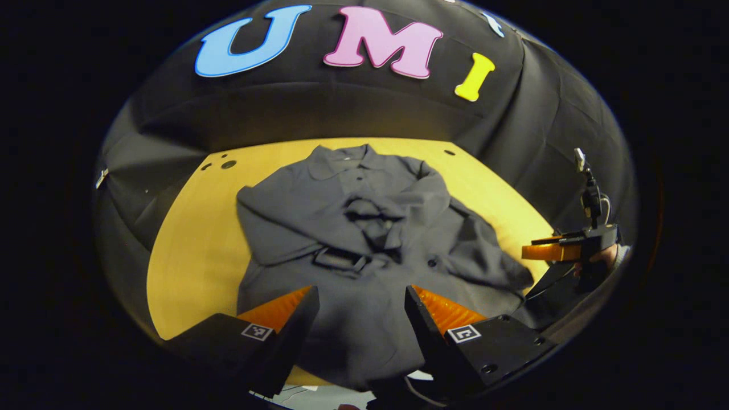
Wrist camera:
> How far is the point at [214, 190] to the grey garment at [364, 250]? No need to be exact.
~17 inches.
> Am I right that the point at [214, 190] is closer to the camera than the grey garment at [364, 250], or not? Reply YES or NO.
NO.
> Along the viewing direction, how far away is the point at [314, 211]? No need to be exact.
~11 inches.
